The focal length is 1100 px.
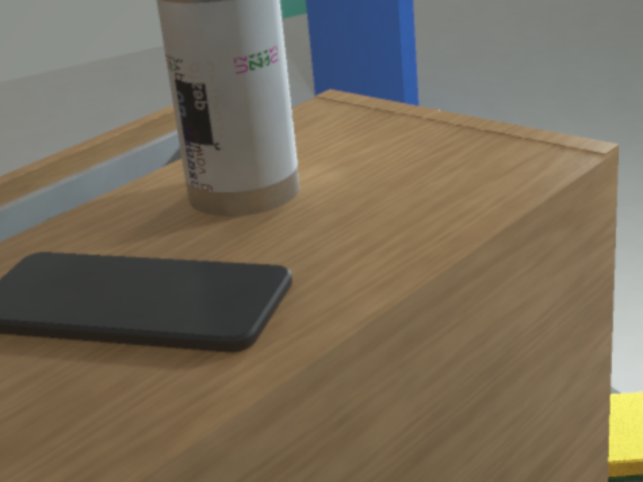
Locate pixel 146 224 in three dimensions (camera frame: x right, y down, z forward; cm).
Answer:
(-10.0, -1.0, 63.1)

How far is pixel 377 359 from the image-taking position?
521 millimetres

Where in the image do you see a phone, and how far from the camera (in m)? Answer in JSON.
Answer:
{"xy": [133, 301], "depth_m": 0.531}

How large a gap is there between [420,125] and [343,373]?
27.4 centimetres

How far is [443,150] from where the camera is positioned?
0.689 meters

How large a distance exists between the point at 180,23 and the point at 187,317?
168mm

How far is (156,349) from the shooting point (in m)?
0.505

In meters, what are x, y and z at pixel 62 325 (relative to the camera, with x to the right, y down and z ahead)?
(-0.121, 0.040, 0.517)

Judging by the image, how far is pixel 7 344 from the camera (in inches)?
20.53

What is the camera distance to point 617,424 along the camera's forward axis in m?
1.104

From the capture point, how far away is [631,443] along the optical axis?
107.5 centimetres

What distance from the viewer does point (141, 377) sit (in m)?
0.485

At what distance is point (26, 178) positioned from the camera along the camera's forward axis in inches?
30.57

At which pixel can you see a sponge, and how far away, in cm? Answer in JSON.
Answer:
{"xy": [638, 440], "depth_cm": 107.8}
